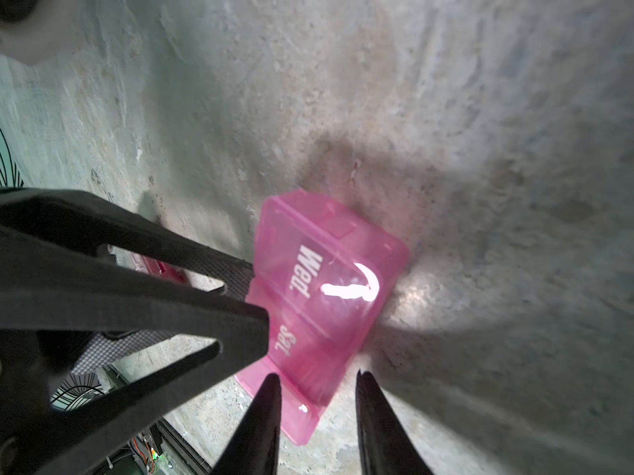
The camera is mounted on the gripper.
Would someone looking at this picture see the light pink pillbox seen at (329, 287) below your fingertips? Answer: no
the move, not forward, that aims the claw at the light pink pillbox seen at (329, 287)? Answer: 0.5 cm to the right, 4.2 cm up
